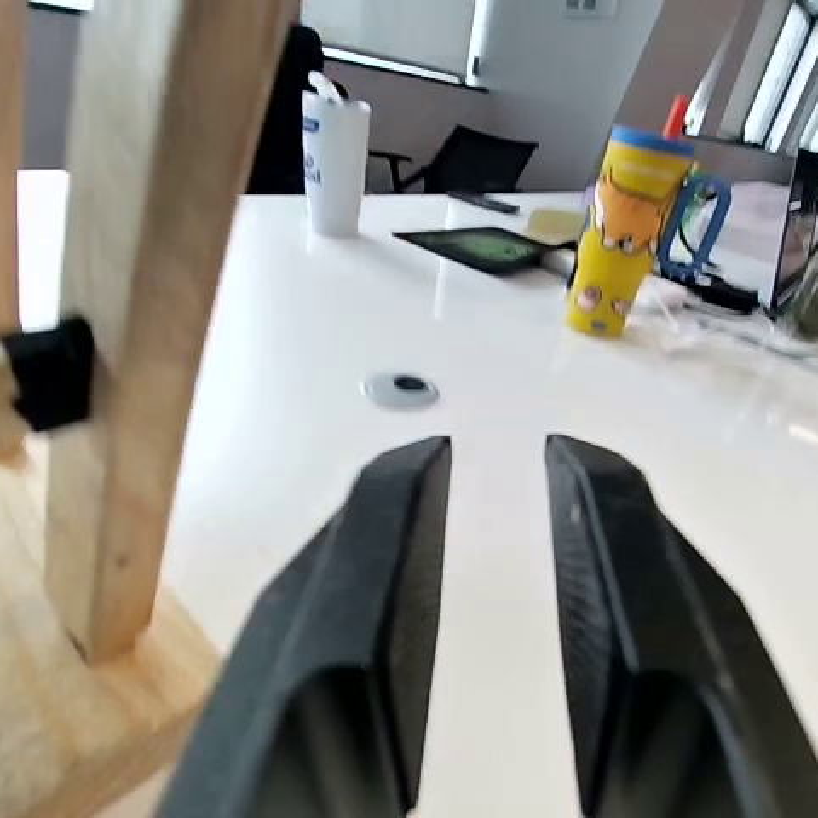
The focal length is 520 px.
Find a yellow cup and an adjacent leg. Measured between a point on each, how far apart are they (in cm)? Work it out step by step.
Yellow cup: at (643, 169), depth ≈ 48.6 cm
Adjacent leg: at (196, 60), depth ≈ 7.7 cm
Gap in the image plane ≈ 27.1 cm
Depth gap = 48.6 - 7.7 = 40.9 cm
Total distance = √(gap in the image plane² + depth gap²) = √(27.1² + 40.9²) = 49.1 cm
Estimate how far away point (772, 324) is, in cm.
72.9
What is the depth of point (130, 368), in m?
0.096
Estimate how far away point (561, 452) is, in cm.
8.5
